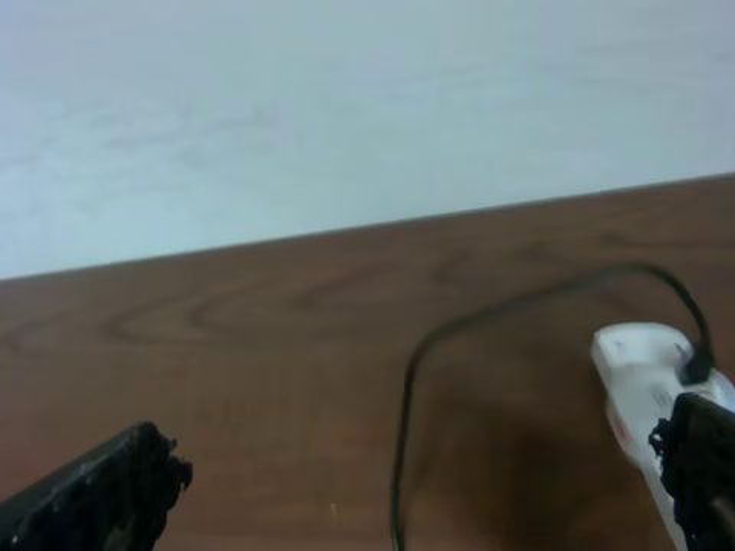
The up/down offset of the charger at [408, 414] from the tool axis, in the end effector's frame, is 0.18 metres down.
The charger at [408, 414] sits 0.29 metres from the gripper's fingertips.
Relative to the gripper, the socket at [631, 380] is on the right.
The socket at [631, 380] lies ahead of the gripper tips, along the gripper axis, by 0.18 metres.
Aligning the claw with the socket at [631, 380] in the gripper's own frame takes 0.14 metres right and 0.11 metres down.
